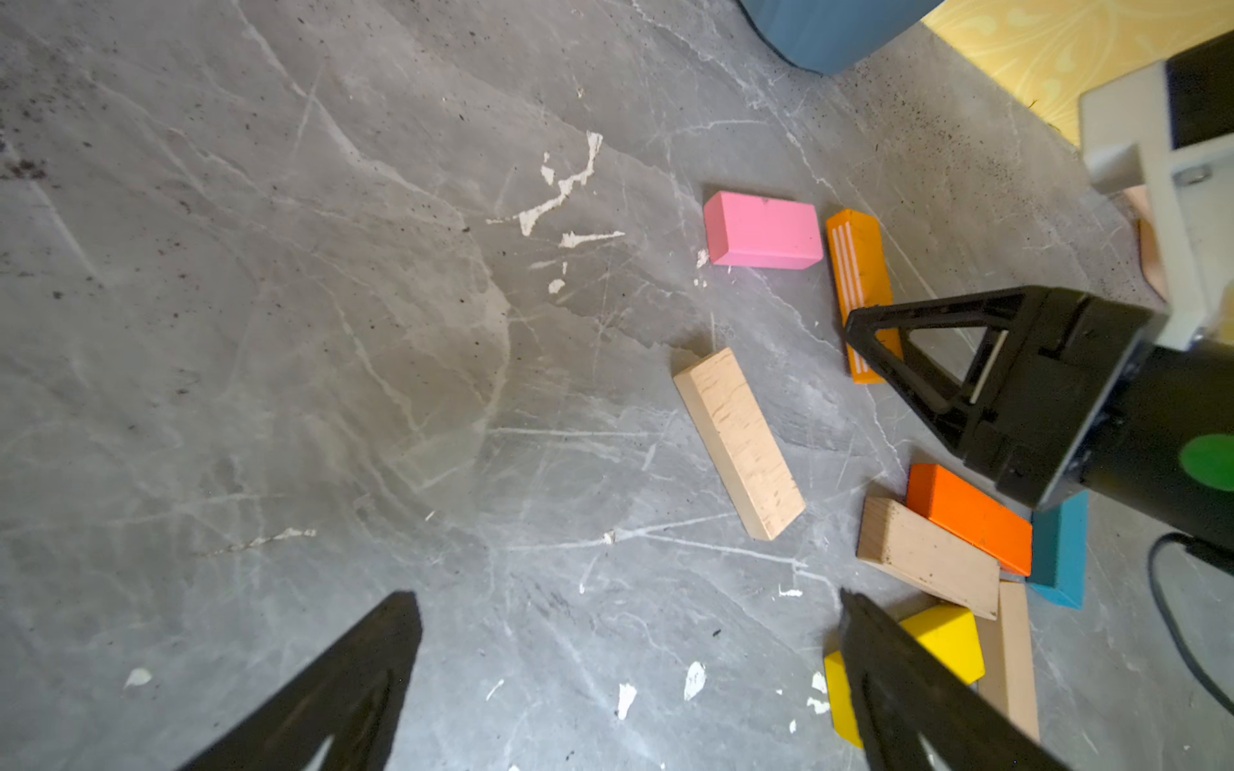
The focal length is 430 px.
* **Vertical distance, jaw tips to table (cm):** 6.7
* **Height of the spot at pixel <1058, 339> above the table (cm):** 9.0
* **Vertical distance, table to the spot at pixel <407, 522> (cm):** 0.0
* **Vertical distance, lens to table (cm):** 16.2
